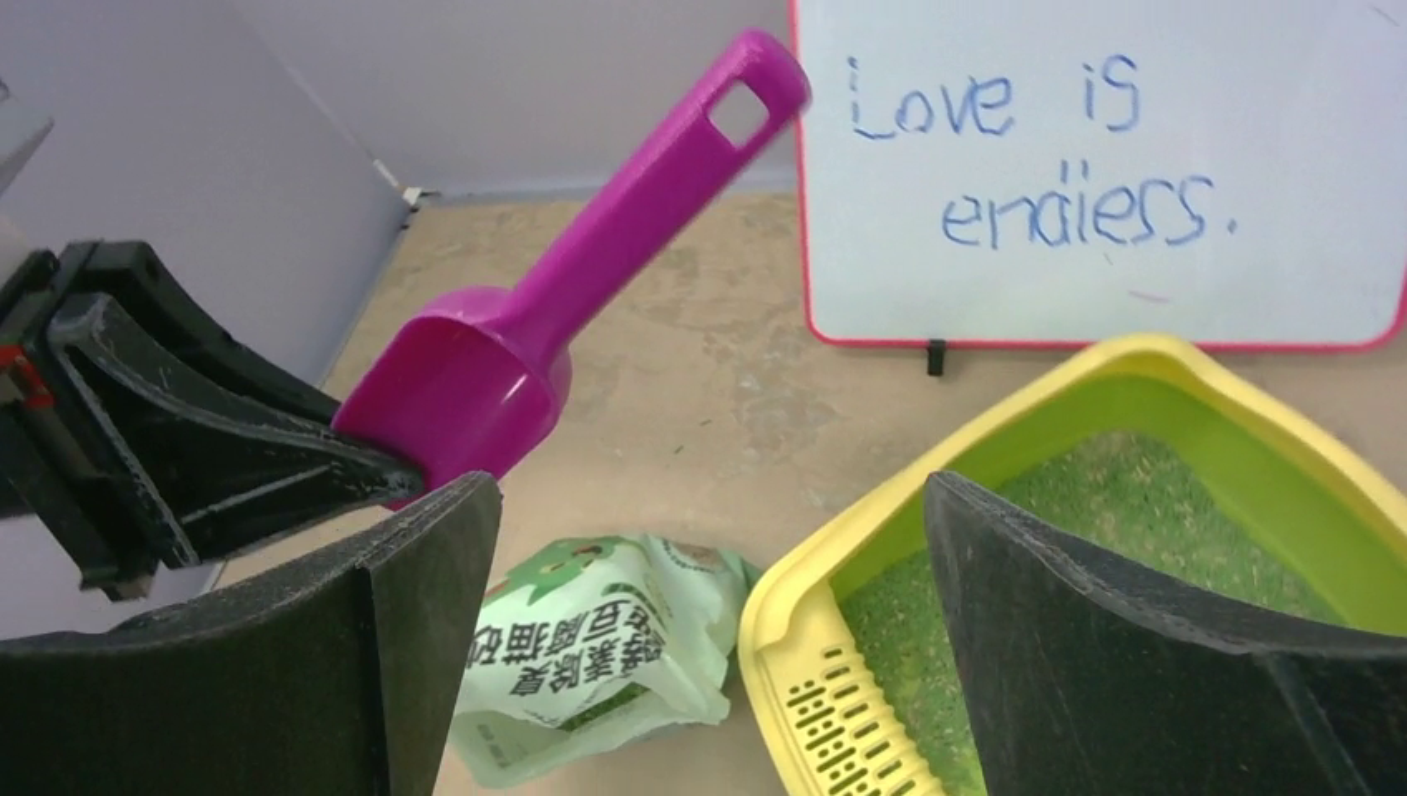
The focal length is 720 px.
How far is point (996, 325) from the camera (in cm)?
58.1
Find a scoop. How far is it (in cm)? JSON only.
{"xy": [457, 398], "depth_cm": 24.8}
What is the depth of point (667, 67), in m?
0.708
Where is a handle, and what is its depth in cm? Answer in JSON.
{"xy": [686, 161], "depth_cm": 17.5}
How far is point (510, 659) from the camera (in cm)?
43.2
